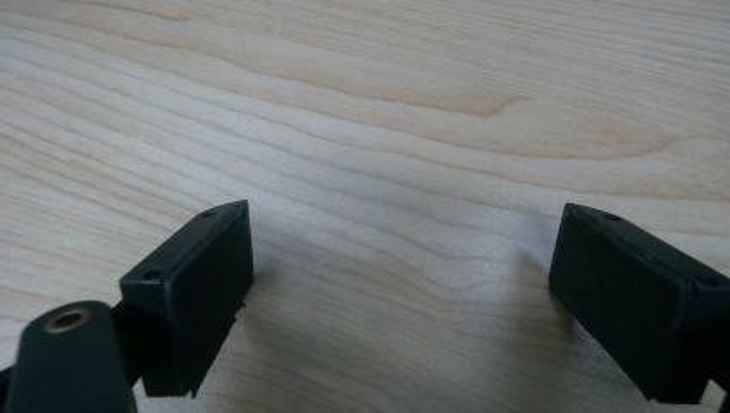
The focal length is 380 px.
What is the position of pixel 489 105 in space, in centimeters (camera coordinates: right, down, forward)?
(4.3, -3.5, 12.9)

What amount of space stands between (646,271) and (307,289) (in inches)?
2.91

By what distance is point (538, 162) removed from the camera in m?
0.118

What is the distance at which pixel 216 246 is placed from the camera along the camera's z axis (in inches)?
2.87

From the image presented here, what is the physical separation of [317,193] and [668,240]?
102 mm

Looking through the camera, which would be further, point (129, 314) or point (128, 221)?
point (128, 221)

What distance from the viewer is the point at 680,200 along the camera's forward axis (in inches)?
4.39

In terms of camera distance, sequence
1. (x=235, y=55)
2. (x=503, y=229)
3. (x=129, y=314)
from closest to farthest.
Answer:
(x=129, y=314)
(x=503, y=229)
(x=235, y=55)

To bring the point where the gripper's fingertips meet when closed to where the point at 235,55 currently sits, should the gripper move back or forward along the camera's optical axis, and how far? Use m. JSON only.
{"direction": "forward", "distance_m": 0.029}

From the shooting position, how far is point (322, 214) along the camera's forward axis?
0.110 metres

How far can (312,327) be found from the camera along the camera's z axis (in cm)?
9.5

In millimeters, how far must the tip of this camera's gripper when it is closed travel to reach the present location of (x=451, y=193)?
20

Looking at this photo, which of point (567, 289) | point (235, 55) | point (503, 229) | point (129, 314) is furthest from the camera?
point (235, 55)

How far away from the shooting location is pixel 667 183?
11.4 cm

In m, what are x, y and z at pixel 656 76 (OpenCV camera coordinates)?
(0.106, -0.047, 0.135)

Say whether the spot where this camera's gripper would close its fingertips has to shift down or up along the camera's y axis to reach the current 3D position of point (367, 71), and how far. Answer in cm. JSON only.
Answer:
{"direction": "up", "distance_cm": 5.6}

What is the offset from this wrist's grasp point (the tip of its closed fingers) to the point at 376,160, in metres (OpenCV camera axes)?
(-0.005, -0.021, 0.006)

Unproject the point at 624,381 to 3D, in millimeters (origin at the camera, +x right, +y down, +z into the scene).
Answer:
(62, 42, 89)

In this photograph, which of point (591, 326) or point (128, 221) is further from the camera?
point (128, 221)

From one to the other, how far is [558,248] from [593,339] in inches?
1.11

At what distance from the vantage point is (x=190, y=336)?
65 mm

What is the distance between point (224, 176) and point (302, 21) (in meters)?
0.076

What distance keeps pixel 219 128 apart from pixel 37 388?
0.306 feet

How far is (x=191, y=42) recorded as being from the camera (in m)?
0.145

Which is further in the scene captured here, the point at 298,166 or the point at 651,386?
the point at 298,166

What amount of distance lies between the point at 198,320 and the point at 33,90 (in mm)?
128

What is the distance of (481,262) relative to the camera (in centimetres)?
10.3
